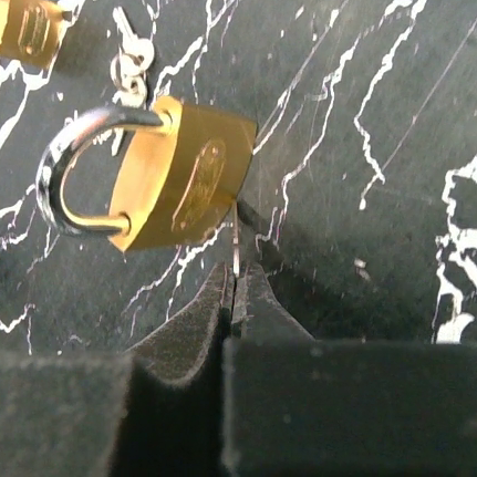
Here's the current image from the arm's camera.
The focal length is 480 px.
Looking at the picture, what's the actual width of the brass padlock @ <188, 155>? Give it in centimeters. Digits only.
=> 4.5
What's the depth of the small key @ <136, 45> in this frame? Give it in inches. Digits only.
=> 7.6
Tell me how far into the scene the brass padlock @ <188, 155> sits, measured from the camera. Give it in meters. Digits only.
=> 0.136
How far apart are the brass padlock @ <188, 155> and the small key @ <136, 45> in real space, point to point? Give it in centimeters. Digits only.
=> 8.2
